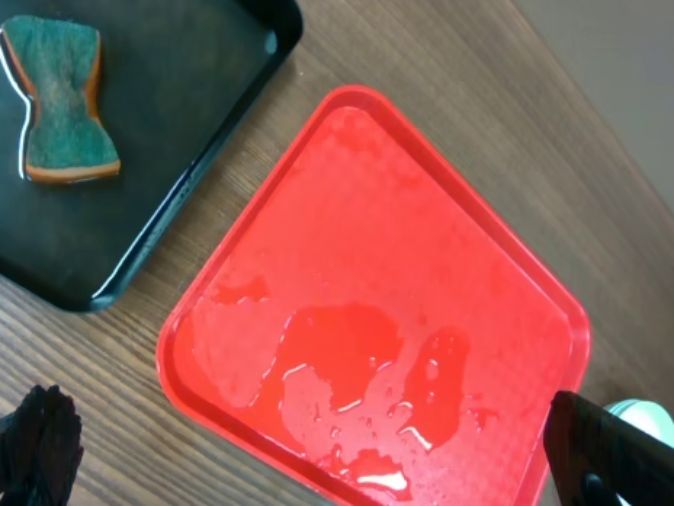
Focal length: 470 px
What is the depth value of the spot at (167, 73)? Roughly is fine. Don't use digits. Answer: three hundred thirty millimetres
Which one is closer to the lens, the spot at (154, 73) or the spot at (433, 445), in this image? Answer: the spot at (154, 73)
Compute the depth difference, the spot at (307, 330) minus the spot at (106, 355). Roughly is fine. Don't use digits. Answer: seventy-three millimetres
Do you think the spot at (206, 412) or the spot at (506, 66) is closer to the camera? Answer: the spot at (206, 412)
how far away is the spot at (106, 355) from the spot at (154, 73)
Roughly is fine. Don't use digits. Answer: one hundred ninety-seven millimetres
